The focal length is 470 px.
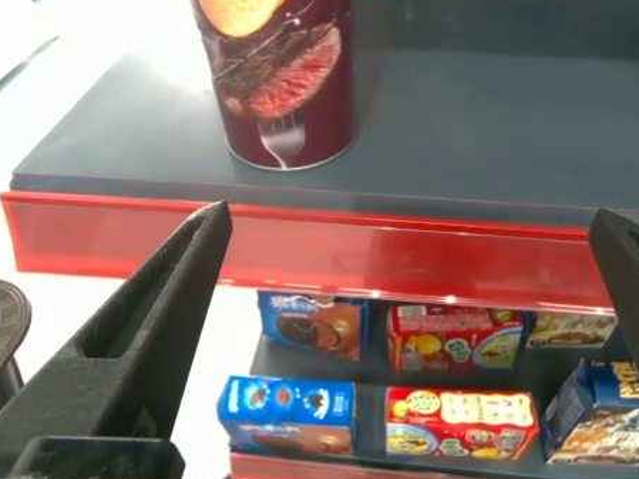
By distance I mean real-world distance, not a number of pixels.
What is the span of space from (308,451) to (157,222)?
392 millimetres

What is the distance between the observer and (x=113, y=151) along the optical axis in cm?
25.3

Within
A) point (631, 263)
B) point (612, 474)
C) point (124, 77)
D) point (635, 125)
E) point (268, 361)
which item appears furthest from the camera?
point (268, 361)

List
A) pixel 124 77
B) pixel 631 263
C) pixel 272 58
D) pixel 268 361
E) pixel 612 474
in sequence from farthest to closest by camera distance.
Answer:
pixel 268 361 > pixel 612 474 > pixel 124 77 > pixel 272 58 > pixel 631 263

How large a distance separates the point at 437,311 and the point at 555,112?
1.084 feet

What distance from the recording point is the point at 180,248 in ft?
0.359

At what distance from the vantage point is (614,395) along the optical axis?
1.273ft

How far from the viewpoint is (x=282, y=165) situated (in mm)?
230

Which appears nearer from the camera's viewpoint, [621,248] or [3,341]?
[621,248]

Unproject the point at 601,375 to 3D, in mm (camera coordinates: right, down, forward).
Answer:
(262, 127, 400)

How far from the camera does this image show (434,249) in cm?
20.9

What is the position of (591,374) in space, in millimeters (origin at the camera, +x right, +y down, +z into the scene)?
(254, 126, 404)

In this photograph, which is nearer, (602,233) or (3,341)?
(602,233)

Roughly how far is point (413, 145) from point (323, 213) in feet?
0.201

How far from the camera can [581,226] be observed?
19.8 cm

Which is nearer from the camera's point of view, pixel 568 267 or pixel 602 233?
pixel 602 233

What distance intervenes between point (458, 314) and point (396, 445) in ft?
0.534

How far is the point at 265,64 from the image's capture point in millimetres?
195

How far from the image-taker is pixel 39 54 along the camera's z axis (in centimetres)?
233.9

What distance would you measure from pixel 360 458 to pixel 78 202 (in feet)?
1.382

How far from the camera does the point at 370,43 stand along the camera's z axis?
30.6cm

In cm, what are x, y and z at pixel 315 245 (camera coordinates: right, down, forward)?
(-0.1, 0.3, 22.0)

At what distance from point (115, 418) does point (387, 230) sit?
6.04 inches
